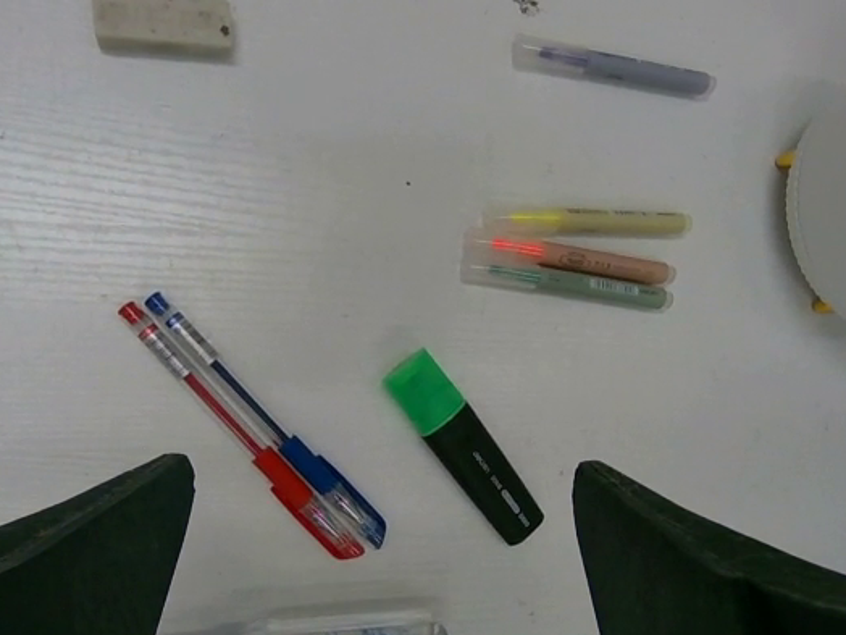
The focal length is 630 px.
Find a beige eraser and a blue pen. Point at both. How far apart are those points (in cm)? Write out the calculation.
Beige eraser: at (194, 28), depth ≈ 26.0 cm
Blue pen: at (314, 467), depth ≈ 28.0 cm
Gap across the image ≈ 19.1 cm
Depth gap = 28.0 - 26.0 = 2.0 cm
Total distance = sqrt(gap across the image^2 + depth gap^2) = sqrt(19.1^2 + 2.0^2) = 19.2 cm
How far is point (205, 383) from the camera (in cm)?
27.0
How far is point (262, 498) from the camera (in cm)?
28.2
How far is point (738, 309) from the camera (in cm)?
35.6
